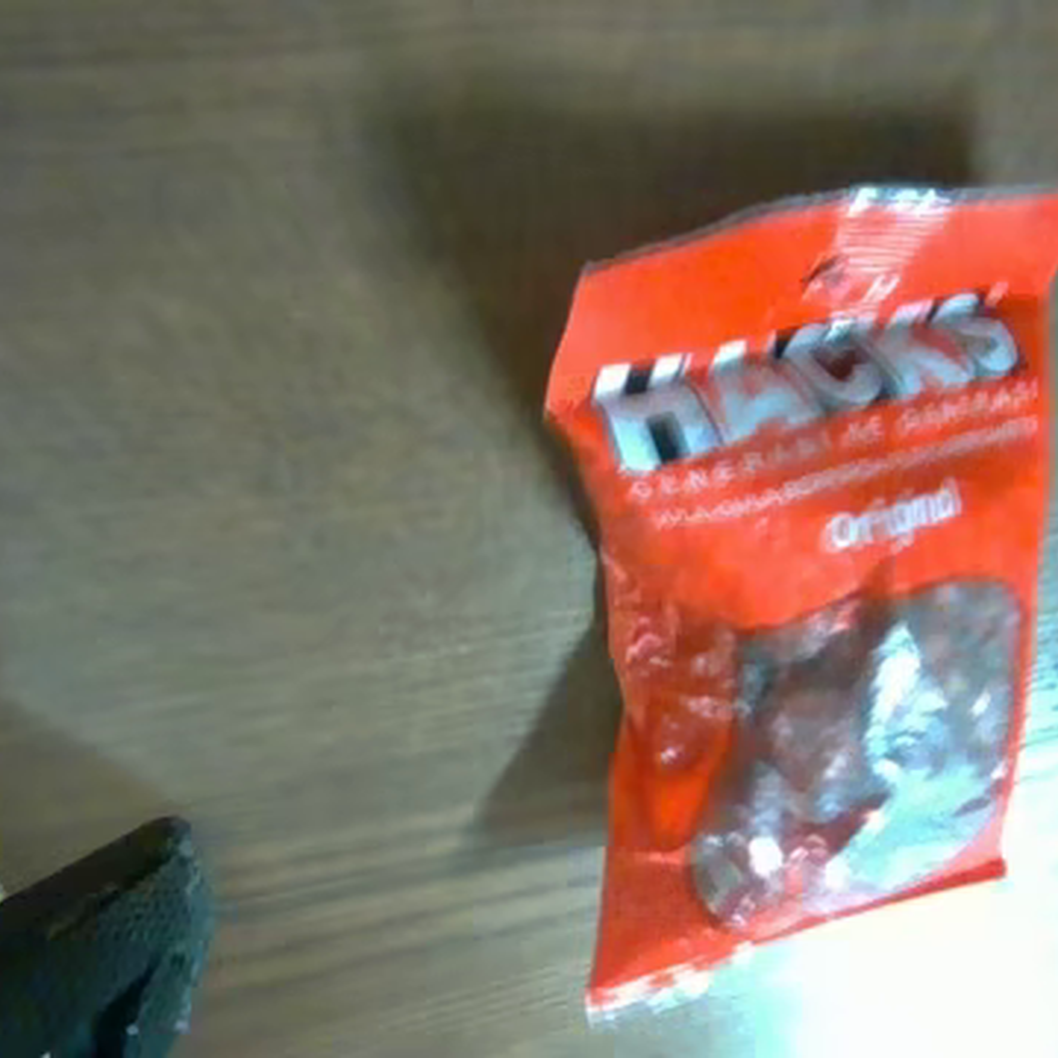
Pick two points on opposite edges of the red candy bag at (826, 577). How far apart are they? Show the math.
Physical size ~ 13.6 cm
Endpoints: (821, 198), (831, 918)
Size in the image = sqrt((831 - 821)**2 + (918 - 198)**2) = 720 px
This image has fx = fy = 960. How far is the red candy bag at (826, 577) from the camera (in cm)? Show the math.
Distance from the camera = focal length * physical size / size in the image = 960 * 13.6 / 720 = 18.1 cm
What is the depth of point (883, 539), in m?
0.172
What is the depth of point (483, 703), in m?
0.200
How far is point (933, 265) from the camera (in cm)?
17.2
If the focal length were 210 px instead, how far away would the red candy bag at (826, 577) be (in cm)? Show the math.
Distance from the camera = focal length * physical size / size in the image = 210 * 13.6 / 720 = 4.0 cm
